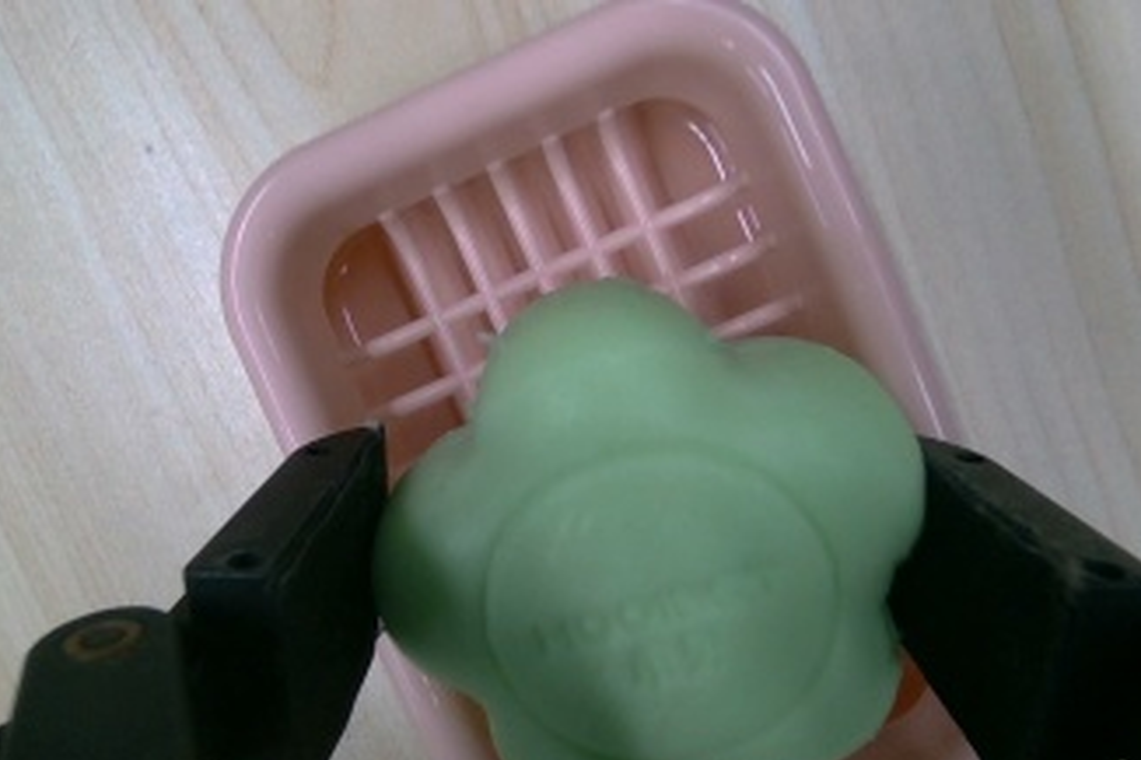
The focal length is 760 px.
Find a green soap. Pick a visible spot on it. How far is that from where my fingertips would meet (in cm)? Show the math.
Where the fingertips would meet: at (614, 478), depth ≈ 11.2 cm
Green soap: at (645, 537), depth ≈ 6.9 cm
Forward = object depth − fingertip depth = 6.9 − 11.2 = -4.3 cm
Right of the fingertips ≈ -0.1 cm
Down from the fingertips ≈ 0.2 cm
Total distance = √(forward² + right² + down²) = √((-4.3)² + (-0.1)² + 0.2²) = 4.3 cm
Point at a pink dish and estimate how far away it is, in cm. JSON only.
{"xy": [624, 152], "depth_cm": 11.5}
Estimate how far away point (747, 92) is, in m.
0.095
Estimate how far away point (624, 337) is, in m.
0.070
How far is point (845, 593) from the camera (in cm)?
7.3
